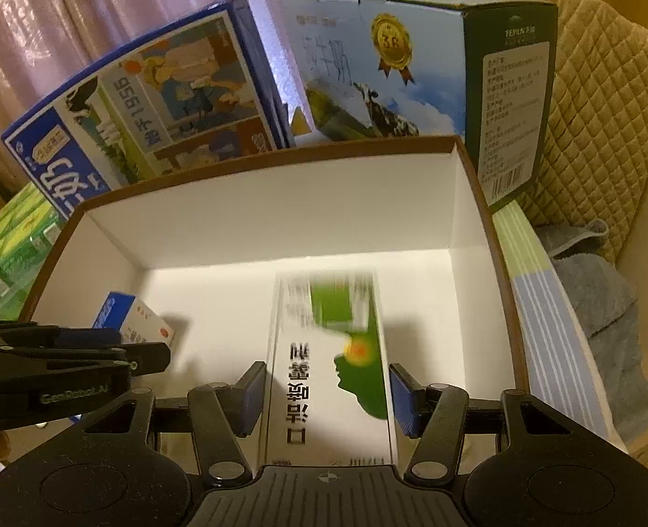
How far are the green-and-white carton at (329, 384) and the milk cartons at (421, 60) from each other? Use a full sentence. Answer: Measured point to point, the green-and-white carton at (329, 384) and the milk cartons at (421, 60) are 0.215 m apart.
How far are the spot at (113, 415) and the spot at (69, 255) from each other? Use a full sentence. Answer: Measured point to point, the spot at (113, 415) and the spot at (69, 255) are 0.271 m apart.
How far are the spot at (97, 257) and the spot at (123, 127) from each other? Use a full sentence. Answer: Measured point to point, the spot at (97, 257) and the spot at (123, 127) are 0.132 m apart.
